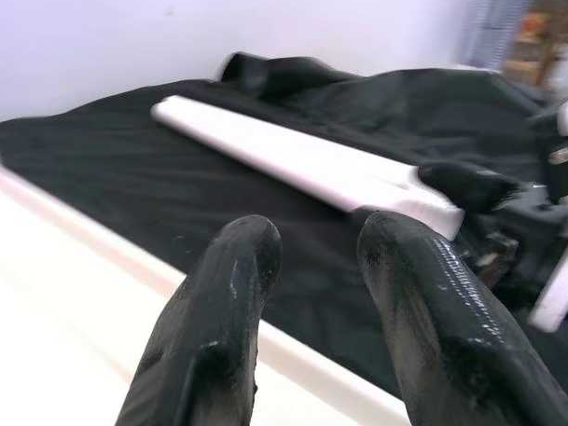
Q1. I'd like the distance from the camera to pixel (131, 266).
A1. 0.236 m

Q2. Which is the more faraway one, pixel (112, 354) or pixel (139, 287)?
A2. Pixel (139, 287)

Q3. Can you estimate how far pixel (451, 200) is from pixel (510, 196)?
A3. 0.040 m

